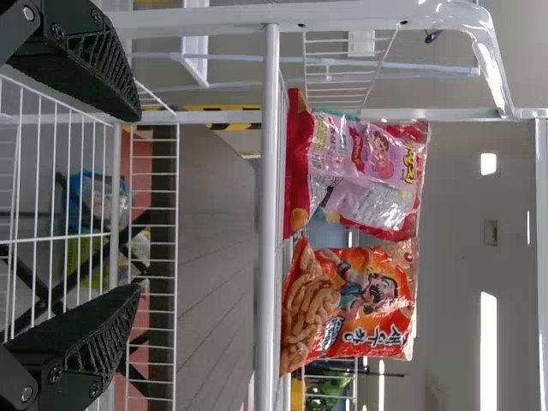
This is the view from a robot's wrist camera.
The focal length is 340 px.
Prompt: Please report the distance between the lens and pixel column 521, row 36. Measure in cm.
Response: I'd say 138 centimeters.

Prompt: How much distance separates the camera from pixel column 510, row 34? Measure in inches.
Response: I'd estimate 55 inches.

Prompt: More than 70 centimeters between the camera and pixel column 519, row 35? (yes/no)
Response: Yes

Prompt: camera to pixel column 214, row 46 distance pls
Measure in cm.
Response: I'd estimate 160 centimeters.

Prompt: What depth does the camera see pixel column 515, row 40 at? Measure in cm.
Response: I'd estimate 139 centimeters.

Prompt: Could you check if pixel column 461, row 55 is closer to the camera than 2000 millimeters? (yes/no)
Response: Yes

